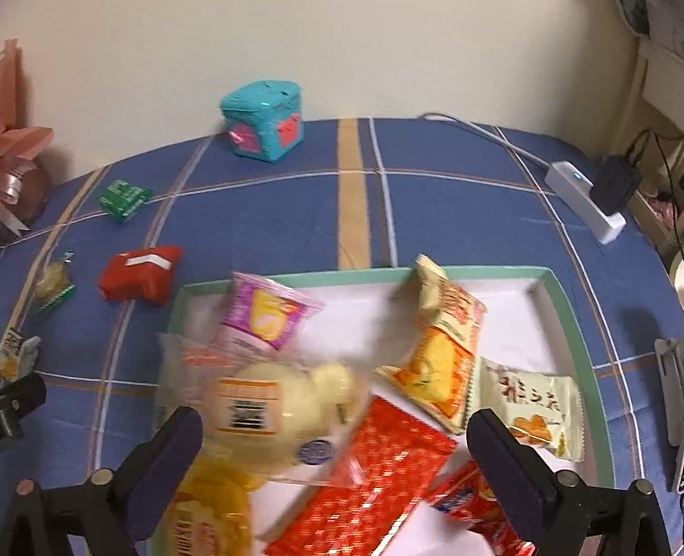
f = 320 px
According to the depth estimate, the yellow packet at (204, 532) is 107 millimetres from the camera.
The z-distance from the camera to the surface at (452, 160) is 362 millimetres.
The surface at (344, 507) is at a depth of 146 millimetres.
